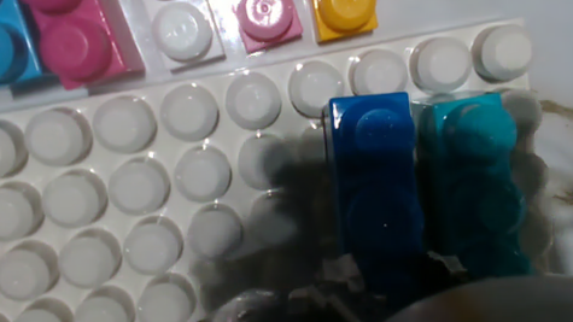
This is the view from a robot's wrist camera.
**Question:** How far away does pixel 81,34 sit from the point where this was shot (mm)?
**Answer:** 235 millimeters from the camera.

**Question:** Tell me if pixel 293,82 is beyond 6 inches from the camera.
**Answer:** yes

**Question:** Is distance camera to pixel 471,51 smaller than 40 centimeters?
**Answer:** yes

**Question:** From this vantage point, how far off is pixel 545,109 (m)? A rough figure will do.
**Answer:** Depth: 0.31 meters.

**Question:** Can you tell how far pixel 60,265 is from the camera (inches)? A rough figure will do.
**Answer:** 11 inches from the camera.

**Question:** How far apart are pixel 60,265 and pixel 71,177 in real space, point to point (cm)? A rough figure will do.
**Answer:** About 4 centimeters, straight-line.

